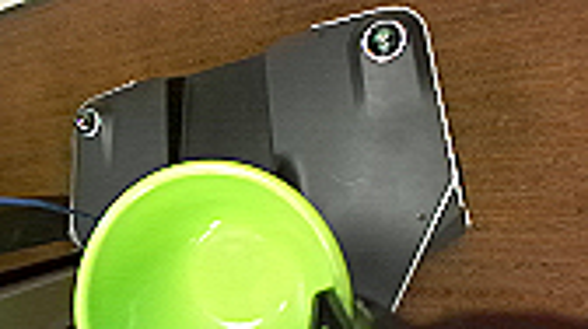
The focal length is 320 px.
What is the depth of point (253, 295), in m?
0.16
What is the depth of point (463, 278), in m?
0.57
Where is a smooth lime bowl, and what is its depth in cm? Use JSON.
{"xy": [211, 253], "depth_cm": 17.0}
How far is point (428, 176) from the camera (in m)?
0.38
